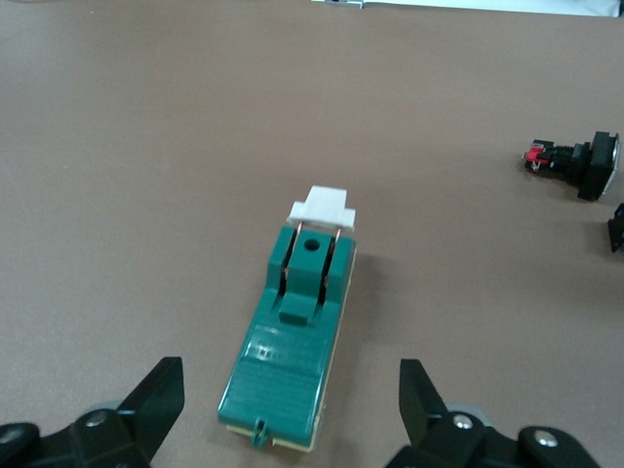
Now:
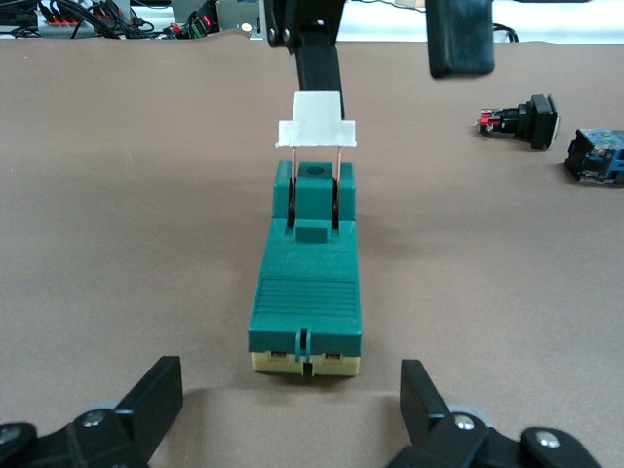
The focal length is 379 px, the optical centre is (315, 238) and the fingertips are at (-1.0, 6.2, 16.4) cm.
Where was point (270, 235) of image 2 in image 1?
[258, 308]
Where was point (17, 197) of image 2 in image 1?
[65, 198]
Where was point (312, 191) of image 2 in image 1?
[302, 272]
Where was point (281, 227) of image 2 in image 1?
[270, 299]
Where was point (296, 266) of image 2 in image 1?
[272, 349]
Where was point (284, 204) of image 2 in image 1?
[276, 277]
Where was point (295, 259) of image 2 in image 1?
[273, 341]
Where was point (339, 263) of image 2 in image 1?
[311, 353]
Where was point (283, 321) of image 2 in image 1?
[247, 407]
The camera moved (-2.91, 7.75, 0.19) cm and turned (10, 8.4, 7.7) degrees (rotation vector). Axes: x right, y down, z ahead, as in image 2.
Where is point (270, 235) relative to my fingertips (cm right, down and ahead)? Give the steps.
Same point in image 1: (258, 308)
Lens distortion: small
Corrected for the turn = (258, 308) rotated by (-10, -8.4, -7.7) degrees = (211, 395)
Disparity in y = 395 − 235 = 160 px
Pixels from centre = 395 − 238 = 157 px
Depth = (focal length × move down − pixels from centre × move ahead) / disparity = (379 × 7.75 − 157 × 0.19) / 160 = (2937.25 − 29.83) / 160 = 2907.42 / 160 = 18.2 cm
Right of the camera = (x − centre x) × depth / focal length = (270 − 315) × 18.2 / 379 = -2.2 cm
Down from the camera = (y − centre y) × depth / focal length = (235 − 238) × 18.2 / 379 = -0.1 cm
From the fingertips = (right, down, depth) − fingertips = (-2.2, -0.1, 18.2) − (-1.0, 6.2, 16.4) = (-1.2, -6.3, 1.8) cm
Would the fingertips close on that exact spot? no
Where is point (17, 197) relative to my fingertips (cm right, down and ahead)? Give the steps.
Same point in image 1: (65, 198)
Lens distortion: small
Corrected for the turn = (65, 198) rotated by (-10, -8.4, -7.7) degrees = (-24, 306)
Disparity in y = 306 − 197 = 109 px
Pixels from centre = 306 − 238 = 68 px
Depth = (focal length × move down − pixels from centre × move ahead) / disparity = (379 × 7.75 − 68 × 0.19) / 109 = (2937.25 − 12.92) / 109 = 2924.33 / 109 = 26.8 cm
Right of the camera ≈ -21.3 cm
Down from the camera ≈ -2.9 cm
From the fingertips = (right, down, depth) − fingertips = (-21.3, -2.9, 26.8) − (-1.0, 6.2, 16.4) = (-20.3, -9.1, 10.4) cm
Would the fingertips close on that exact spot? no
